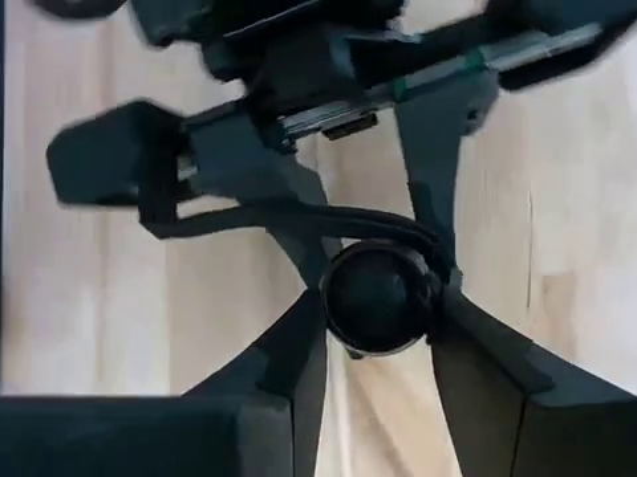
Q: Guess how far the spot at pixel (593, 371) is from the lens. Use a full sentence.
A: The camera sees the spot at pixel (593, 371) at a depth of 18.2 cm.
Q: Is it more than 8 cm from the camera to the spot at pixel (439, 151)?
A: yes
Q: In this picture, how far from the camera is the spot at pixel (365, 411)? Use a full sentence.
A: The spot at pixel (365, 411) appears at a camera distance of 20.8 cm.
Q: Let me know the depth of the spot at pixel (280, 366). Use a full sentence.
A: Measured from the camera, the spot at pixel (280, 366) is 6.7 cm away.
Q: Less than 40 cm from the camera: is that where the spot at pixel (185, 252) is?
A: yes
